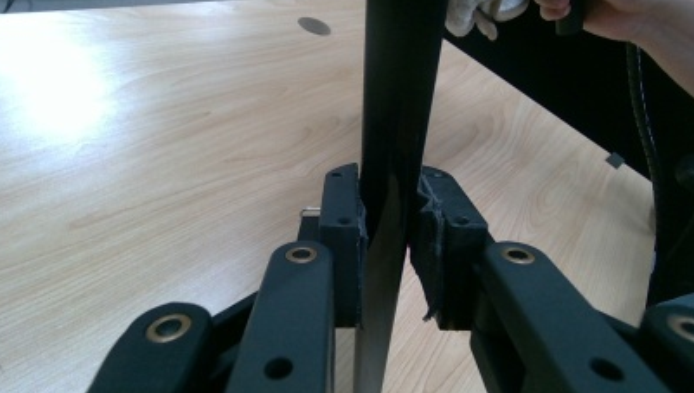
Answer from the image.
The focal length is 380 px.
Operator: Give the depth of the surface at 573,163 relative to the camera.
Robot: 51.5 cm
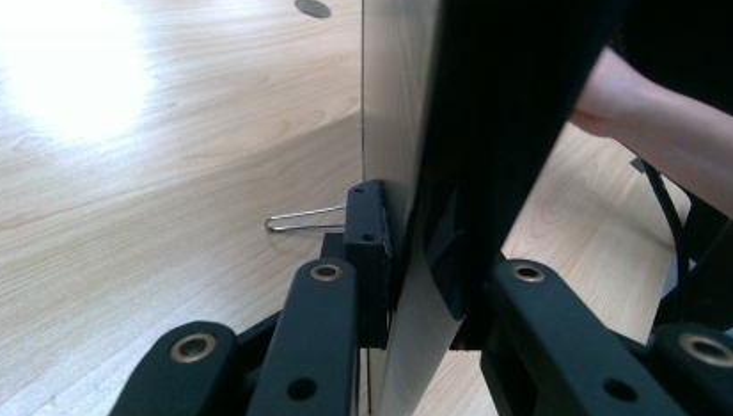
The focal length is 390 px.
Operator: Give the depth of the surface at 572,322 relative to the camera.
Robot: 6.2 cm
